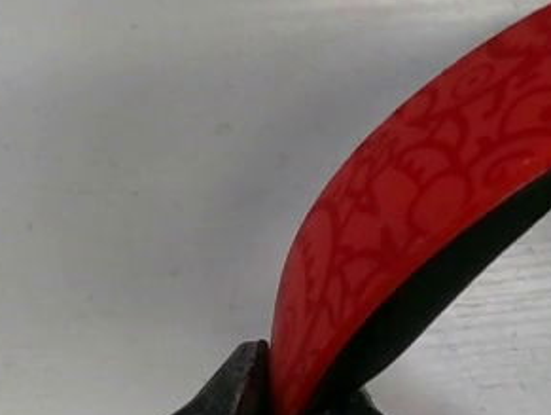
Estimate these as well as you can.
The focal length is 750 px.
Tell me the distance from the viewpoint to pixel (277, 69).
Estimated at 20.3 centimeters.
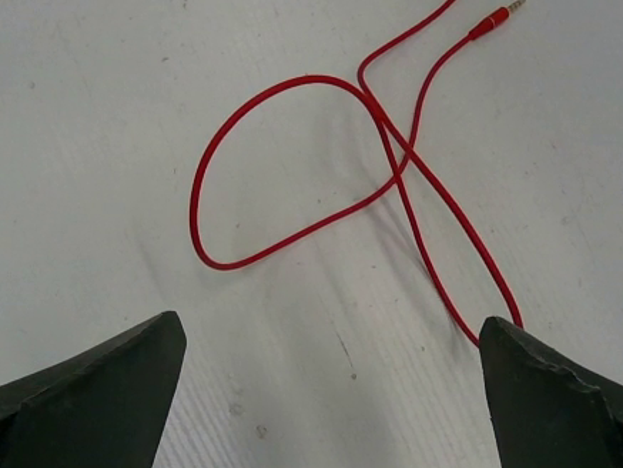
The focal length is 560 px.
Tell me the distance from the viewpoint to pixel (583, 445).
Estimated at 8.2 centimeters.
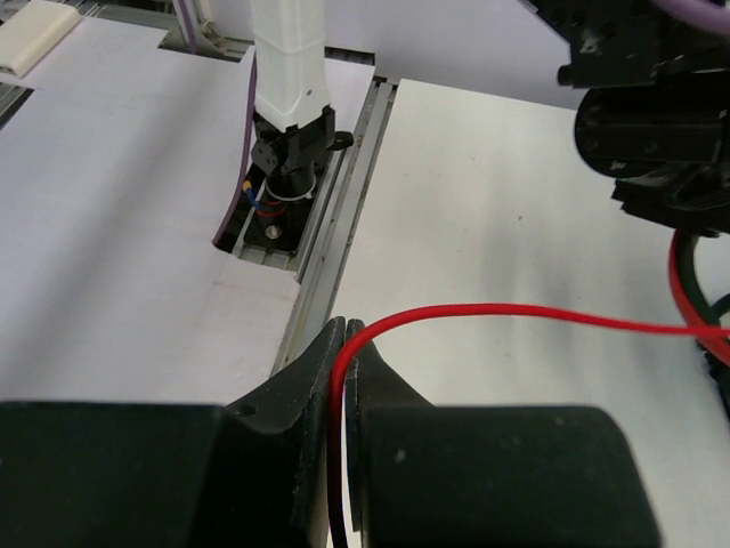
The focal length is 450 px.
Tell me the distance from the viewpoint to pixel (570, 378).
Estimated at 48.4 centimeters.
